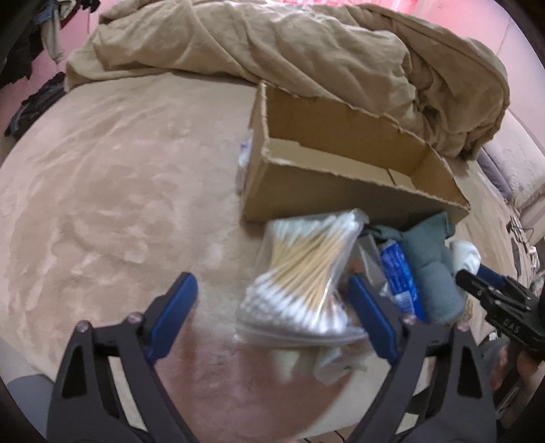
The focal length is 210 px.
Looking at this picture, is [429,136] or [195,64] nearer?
[195,64]

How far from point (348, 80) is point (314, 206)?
302 millimetres

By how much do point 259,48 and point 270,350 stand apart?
413 millimetres

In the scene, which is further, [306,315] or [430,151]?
[430,151]

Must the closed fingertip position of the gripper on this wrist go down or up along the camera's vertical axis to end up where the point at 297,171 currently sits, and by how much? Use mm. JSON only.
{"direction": "up", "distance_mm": 61}

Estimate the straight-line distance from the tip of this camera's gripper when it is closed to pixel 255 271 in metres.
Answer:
0.02

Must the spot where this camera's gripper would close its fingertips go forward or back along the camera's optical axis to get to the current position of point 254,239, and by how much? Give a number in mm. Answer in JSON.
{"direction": "forward", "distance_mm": 27}

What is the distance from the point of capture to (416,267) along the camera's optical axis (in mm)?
132

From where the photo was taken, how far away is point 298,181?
11.8 centimetres

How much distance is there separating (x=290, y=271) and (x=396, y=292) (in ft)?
0.26

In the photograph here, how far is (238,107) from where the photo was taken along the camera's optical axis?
0.27 meters

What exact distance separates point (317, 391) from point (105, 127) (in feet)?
1.19

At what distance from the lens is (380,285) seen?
112 mm

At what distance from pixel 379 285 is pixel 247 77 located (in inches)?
15.01

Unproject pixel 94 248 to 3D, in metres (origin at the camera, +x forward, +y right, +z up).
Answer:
(0.121, -0.140, -0.022)

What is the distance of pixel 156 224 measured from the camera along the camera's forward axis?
0.474ft

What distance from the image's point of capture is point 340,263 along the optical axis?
0.11 m

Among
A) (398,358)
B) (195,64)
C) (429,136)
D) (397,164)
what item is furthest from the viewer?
(429,136)

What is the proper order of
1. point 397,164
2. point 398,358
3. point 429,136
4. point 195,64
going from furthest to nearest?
point 429,136, point 195,64, point 397,164, point 398,358

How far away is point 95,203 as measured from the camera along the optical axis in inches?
5.44

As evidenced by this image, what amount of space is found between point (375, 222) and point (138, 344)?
178mm

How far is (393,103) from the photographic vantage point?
1.041 feet

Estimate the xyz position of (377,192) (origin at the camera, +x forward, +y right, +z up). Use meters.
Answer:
(0.126, 0.071, 0.018)

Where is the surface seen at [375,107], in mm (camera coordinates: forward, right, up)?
(329, 204, 222)

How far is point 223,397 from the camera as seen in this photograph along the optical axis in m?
0.10

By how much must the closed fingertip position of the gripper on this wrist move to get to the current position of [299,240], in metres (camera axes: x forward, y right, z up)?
(-0.008, 0.017, 0.023)

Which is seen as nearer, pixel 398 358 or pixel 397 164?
pixel 398 358
